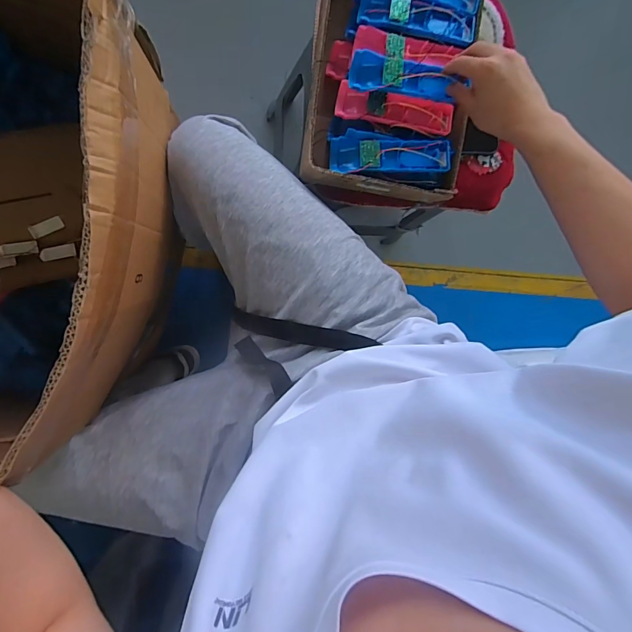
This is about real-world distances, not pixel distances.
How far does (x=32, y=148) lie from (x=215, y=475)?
1.828ft

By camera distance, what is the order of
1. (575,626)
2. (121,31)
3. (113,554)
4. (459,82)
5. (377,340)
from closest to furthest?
(575,626) → (121,31) → (377,340) → (459,82) → (113,554)

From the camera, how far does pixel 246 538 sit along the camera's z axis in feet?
1.013

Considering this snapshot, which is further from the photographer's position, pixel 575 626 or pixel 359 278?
pixel 359 278

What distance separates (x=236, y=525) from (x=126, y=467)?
267 millimetres

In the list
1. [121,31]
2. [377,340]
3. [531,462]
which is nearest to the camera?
[531,462]

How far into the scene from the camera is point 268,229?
1.550 ft

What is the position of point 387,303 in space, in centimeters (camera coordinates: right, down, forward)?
(8.1, -1.7, 48.0)

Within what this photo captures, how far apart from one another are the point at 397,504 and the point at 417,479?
20 mm

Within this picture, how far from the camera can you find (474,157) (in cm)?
64.4

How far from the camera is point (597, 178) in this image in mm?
394

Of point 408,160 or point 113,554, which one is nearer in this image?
point 408,160

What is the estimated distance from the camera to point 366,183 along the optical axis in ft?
1.718

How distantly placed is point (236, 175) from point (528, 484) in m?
0.415

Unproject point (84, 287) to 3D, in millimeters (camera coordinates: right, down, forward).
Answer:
(-187, -23, 297)

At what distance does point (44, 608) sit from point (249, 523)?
0.193m

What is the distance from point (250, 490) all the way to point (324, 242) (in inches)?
11.01

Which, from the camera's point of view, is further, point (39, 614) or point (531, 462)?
point (39, 614)

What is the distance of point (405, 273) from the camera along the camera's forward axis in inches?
45.49

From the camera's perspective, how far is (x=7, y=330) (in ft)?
1.983

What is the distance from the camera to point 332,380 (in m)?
0.404

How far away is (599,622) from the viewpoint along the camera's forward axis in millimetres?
152

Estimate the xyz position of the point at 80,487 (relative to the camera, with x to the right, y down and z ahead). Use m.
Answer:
(-0.313, 0.225, 0.508)
